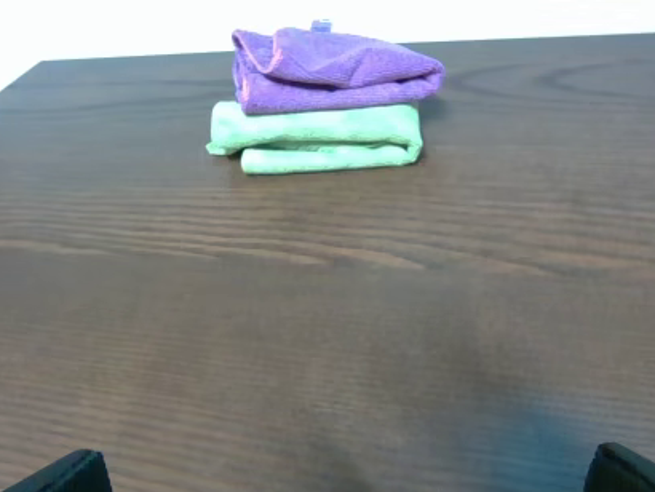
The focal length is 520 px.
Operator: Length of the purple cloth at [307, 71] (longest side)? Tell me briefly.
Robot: Maybe 0.15 meters.
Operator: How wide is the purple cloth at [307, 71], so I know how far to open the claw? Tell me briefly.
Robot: Something like 0.05 meters.
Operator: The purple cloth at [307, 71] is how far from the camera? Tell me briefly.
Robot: Estimated at 0.37 meters.
